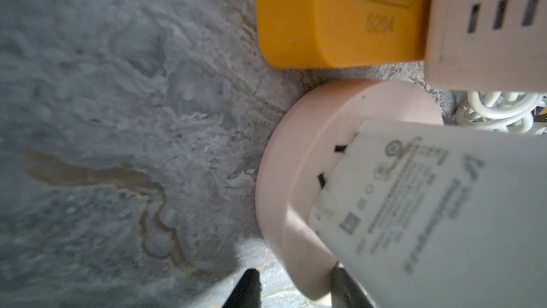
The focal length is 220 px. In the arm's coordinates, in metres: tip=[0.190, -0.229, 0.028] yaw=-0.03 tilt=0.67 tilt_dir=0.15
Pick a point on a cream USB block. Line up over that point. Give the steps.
Cream USB block: at (520, 28)
Where the gripper would land: (296, 283)
Gap right in the image ≈ 0.050 m
Gap up in the image ≈ 0.093 m
Image right, in the arm's axes = (cos(yaw), sin(yaw)) = (cos(-0.03), sin(-0.03)) = (1.000, -0.030)
Image up, in the arm's axes = (-sin(yaw), cos(yaw)) = (0.030, 1.000)
Move = gap right * image right + gap up * image up = 0.050 * (1.000, -0.030) + 0.093 * (0.030, 1.000) = (0.053, 0.091) m
Target = tip + move = (0.190, -0.229) + (0.053, 0.091) = (0.243, -0.138) m
Distance to move = sqrt(0.053^2 + 0.091^2) = 0.105 m
Already lined up (within 0.02 m)? 0.105 >= 0.02, so no
